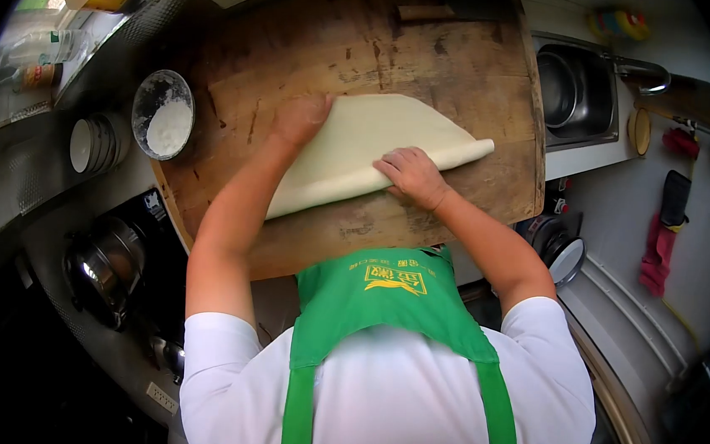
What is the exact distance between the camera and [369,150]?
0.495m

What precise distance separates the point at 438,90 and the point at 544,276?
394 mm

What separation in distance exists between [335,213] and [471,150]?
1.046 ft

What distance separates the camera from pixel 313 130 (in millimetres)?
423

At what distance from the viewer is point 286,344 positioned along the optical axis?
0.907 feet

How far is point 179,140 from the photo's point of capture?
43.4 centimetres

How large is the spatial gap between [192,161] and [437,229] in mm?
602

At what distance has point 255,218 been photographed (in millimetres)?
348

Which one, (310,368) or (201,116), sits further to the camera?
(201,116)

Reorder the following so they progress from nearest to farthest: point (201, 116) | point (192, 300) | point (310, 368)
point (310, 368)
point (192, 300)
point (201, 116)

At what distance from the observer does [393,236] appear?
1.981ft

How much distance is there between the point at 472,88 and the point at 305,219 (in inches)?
18.09

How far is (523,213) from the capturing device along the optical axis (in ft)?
1.897

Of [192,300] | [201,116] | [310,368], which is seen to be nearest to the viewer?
[310,368]

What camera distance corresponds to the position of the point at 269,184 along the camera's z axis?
0.372 metres

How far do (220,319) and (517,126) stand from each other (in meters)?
0.657

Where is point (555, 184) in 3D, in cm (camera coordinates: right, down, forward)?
(115.7, -20.3, 115.1)

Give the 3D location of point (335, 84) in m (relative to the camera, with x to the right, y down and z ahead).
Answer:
(-0.038, -0.263, 0.448)

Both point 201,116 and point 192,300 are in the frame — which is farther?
point 201,116

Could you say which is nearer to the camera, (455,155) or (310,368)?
(310,368)

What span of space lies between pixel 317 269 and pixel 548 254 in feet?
3.778

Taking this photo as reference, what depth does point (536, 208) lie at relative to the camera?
57.6cm

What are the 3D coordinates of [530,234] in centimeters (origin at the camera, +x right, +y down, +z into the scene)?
(100.8, 8.3, 124.2)
